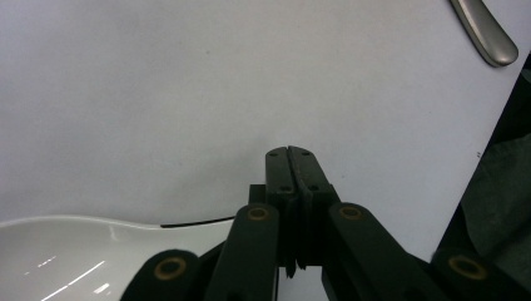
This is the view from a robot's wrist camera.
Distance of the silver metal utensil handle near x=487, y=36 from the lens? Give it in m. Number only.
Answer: 0.155
